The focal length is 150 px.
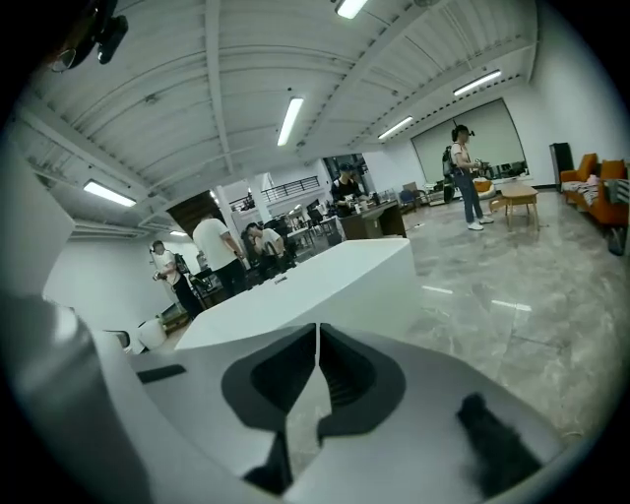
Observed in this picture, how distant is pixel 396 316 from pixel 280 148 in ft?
13.802

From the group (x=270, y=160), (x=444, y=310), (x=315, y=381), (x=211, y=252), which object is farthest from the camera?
(x=270, y=160)

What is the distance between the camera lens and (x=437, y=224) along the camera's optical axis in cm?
247.5

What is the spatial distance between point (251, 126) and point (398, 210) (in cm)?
294.1

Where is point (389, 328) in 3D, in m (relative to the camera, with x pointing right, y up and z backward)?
(0.426, -0.454, -0.767)

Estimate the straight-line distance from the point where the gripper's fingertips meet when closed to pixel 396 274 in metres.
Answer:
0.777

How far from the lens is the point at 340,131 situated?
3.383m

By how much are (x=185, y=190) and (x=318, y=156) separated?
3806mm

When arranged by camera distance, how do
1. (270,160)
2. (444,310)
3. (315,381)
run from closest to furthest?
(315,381) → (444,310) → (270,160)

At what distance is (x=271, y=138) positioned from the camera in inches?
108.38

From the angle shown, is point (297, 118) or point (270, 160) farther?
point (270, 160)

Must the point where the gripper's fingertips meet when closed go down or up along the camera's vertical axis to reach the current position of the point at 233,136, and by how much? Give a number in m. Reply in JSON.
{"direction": "up", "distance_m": 2.215}

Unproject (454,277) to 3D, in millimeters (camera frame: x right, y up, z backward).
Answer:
(1260, -237, -1065)

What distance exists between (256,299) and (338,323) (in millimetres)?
546

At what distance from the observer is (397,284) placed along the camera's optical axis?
0.756 metres

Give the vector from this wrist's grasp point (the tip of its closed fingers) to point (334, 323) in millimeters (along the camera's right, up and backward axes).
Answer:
(82, -261, -499)

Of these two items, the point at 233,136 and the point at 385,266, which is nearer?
the point at 385,266

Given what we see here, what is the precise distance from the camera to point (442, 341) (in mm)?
642

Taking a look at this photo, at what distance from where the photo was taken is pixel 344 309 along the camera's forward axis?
2.033ft

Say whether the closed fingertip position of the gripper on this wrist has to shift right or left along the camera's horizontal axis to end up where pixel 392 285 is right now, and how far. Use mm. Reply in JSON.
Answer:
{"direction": "right", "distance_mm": 412}

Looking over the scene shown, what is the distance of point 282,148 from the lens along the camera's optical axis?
131.68 inches

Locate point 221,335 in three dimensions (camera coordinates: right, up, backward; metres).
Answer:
(-0.449, -0.397, -0.577)

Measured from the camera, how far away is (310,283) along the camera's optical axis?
817 mm

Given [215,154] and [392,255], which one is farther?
[215,154]

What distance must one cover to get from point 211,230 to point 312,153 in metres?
3.791

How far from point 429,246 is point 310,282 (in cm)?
193.9

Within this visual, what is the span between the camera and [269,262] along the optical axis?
2602mm
